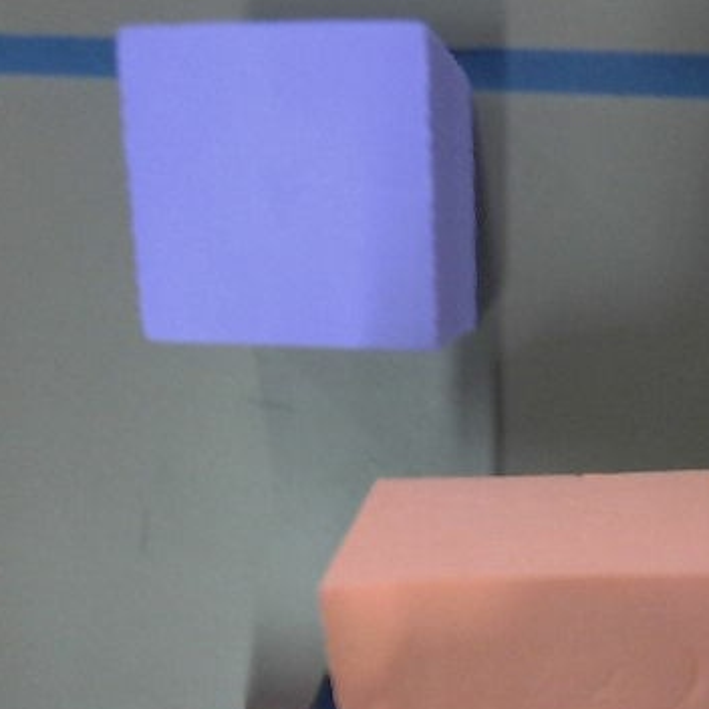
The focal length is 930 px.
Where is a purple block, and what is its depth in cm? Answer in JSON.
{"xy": [301, 152], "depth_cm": 17.8}
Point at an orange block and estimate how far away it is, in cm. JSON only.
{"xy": [569, 655], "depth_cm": 11.8}
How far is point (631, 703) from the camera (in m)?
0.119
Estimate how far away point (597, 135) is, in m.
0.225
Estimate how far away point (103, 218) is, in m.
0.248
